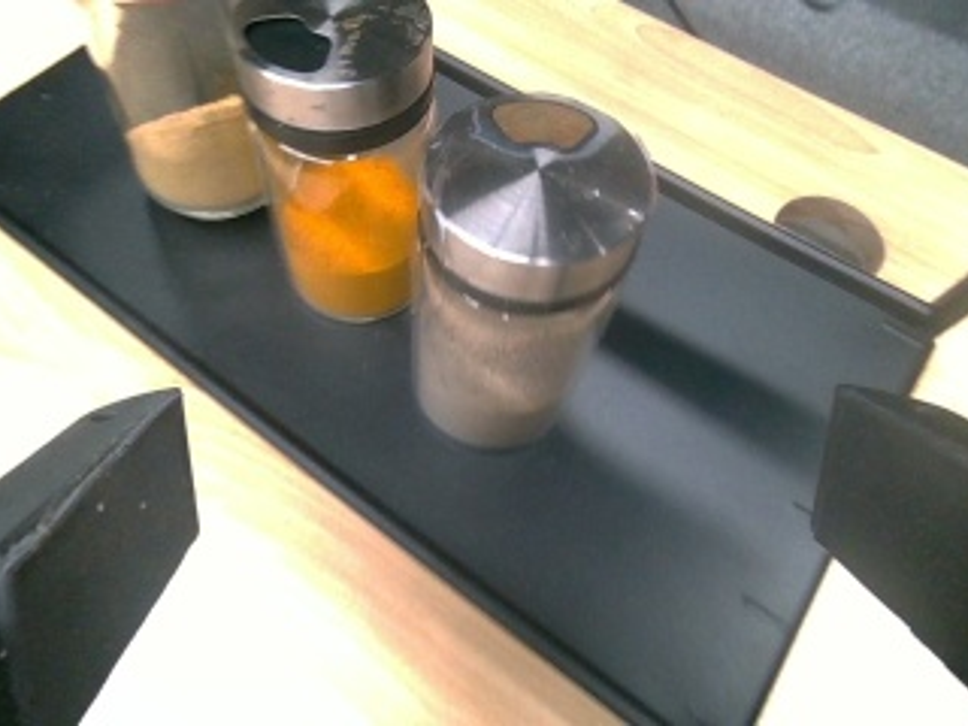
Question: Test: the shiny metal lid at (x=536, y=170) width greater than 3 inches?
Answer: Nope.

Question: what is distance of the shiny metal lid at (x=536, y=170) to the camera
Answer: Approx. 6.6 inches.

